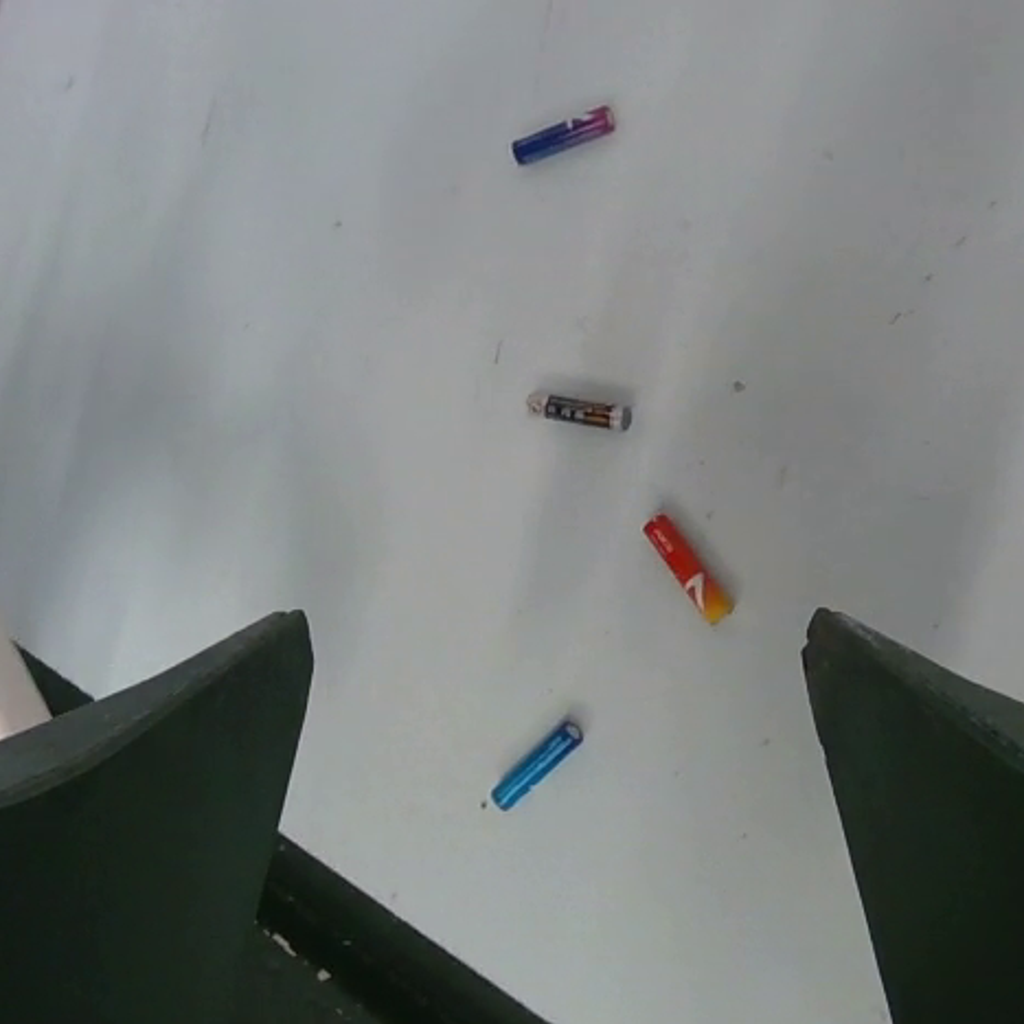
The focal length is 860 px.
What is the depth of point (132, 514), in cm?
45.5
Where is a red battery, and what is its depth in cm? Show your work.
Position in the image: (687, 569)
Edge pixels: (652, 521), (723, 616)
Size in the image = sqrt((723 - 652)^2 + (616 - 521)^2) = 119 px
Actual size ≈ 4.2 cm
Distance from the camera = focal length * actual size / size in the image = 860 * 4.2 / 119 = 30.4 cm
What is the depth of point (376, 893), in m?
0.363
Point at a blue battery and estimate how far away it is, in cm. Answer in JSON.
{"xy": [564, 740], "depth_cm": 32.0}
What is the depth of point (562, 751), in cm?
32.0
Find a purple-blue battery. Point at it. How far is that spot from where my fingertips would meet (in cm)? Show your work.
Where the fingertips would meet: pixel (555, 629), depth ≈ 14.9 cm
Purple-blue battery: pixel (536, 148), depth ≈ 34.6 cm
Ahead = object depth - fingertip depth = 34.6 - 14.9 = 19.7 cm
Right of the fingertips ≈ -0.9 cm
Down from the fingertips ≈ -17.2 cm
Total distance = sqrt(ahead^2 + right^2 + down^2) = sqrt(19.7^2 + (-0.9)^2 + (-17.2)^2) = 26.2 cm
